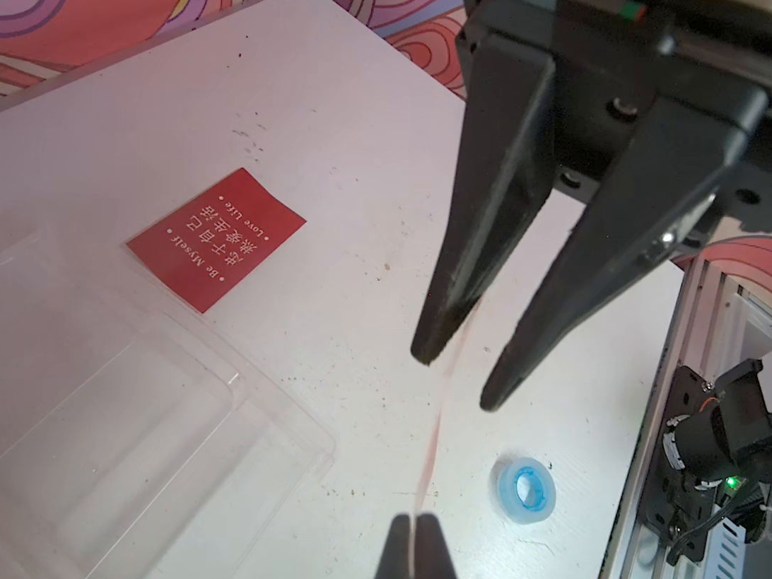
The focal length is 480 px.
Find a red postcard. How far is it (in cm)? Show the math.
Position in the image: (203, 249)
Edges: (162, 281), (265, 190)
Apparent size = √((265 − 162)² + (281 − 190)²) = 137 px
True size ≈ 13.9 cm
Distance from the camera = focal length × true size ÷ apparent size = 480 × 13.9 ÷ 137 = 48.7 cm
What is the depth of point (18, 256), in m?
0.403
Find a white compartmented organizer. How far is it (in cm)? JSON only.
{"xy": [20, 464], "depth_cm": 33.5}
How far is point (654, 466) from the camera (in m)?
0.497
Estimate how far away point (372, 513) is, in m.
0.392
